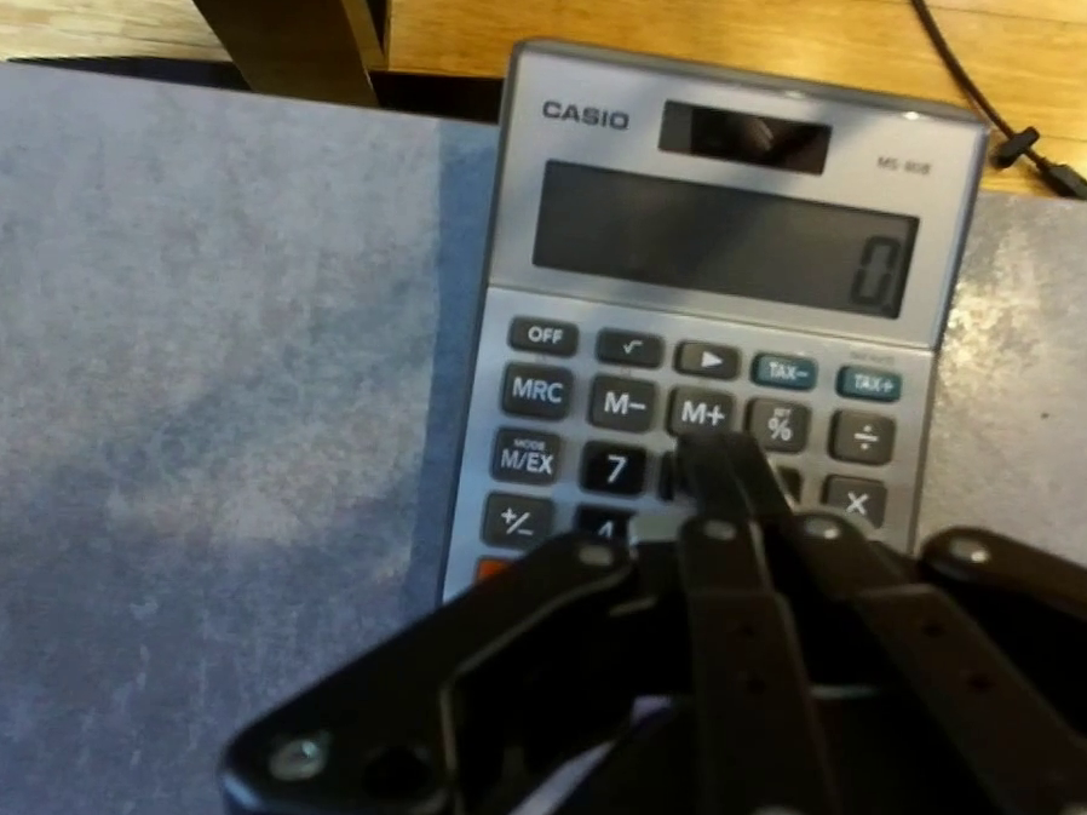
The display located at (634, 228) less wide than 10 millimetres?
No.
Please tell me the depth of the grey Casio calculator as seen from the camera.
191 millimetres.
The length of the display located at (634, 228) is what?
81 millimetres.
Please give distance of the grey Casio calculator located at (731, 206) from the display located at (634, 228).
21 millimetres.
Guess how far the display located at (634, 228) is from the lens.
191 millimetres.
